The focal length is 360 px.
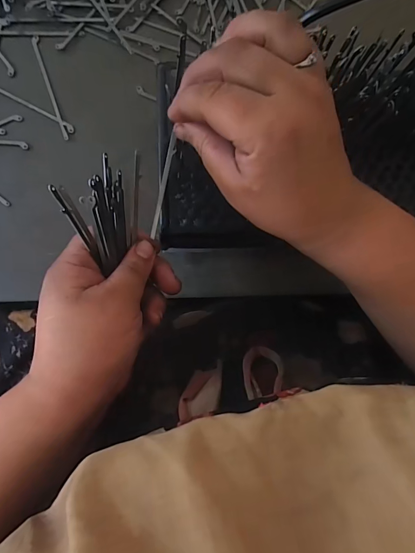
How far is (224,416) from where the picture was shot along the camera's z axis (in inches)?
6.38

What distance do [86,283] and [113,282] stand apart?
0.016 m

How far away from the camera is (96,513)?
13.1 centimetres

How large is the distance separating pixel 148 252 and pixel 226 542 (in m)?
0.174

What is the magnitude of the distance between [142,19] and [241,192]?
270mm

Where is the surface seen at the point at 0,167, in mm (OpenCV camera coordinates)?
(-199, -105, 344)

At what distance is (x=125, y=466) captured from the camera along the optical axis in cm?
14.2

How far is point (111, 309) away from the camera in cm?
21.2

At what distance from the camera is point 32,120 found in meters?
0.350

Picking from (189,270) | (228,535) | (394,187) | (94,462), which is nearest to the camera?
(228,535)

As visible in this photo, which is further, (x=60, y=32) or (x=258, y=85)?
(x=60, y=32)

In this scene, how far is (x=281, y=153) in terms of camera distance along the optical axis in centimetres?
18.0

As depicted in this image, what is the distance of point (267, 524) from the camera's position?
137 mm

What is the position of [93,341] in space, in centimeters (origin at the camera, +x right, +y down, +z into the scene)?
(-6.6, 3.8, 20.7)

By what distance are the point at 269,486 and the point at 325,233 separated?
0.141 meters

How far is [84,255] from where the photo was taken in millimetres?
229

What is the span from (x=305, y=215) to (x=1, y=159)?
0.982ft

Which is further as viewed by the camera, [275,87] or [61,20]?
[61,20]

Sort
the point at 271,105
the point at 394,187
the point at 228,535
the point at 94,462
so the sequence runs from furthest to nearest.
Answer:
the point at 394,187
the point at 271,105
the point at 94,462
the point at 228,535

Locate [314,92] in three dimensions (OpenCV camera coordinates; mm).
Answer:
(56, -96, 186)

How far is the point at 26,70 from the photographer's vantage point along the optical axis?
1.165ft

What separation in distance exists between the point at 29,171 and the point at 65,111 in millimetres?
70
